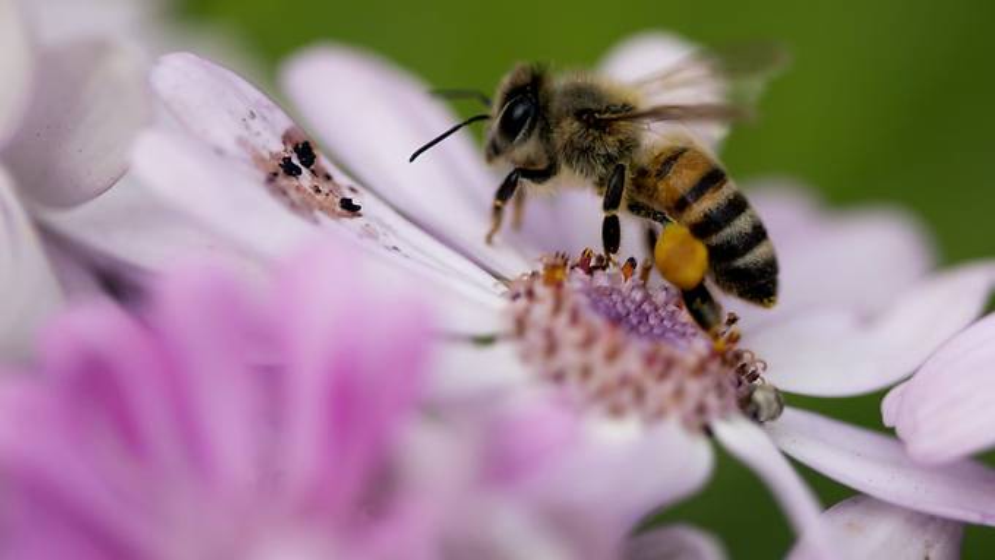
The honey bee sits 0.111m from the camera.
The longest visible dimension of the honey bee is 0.015m.
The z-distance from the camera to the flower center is 0.097m.
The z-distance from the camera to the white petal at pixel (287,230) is 0.090m.
